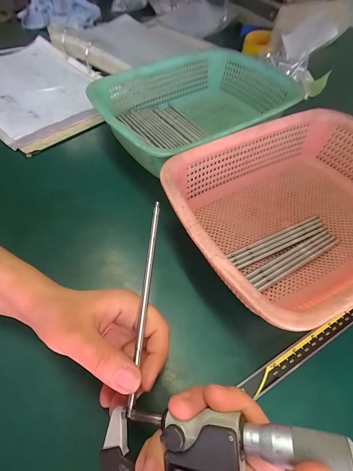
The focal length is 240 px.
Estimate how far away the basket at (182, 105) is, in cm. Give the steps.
Edges: (116, 140), (268, 62)
Physical size ≈ 28.2 cm
Apparent size = √((268 − 116)² + (140 − 62)²) = 171 px
Distance from the camera = focal length × physical size ÷ apparent size = 240 × 28.2 ÷ 171 = 39.6 cm
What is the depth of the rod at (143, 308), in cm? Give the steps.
Edges: (157, 201), (129, 417)
Physical size ≈ 17.4 cm
Apparent size = √((157 − 129)² + (417 − 201)²) = 218 px
Distance from the camera = focal length × physical size ÷ apparent size = 240 × 17.4 ÷ 218 = 19.2 cm
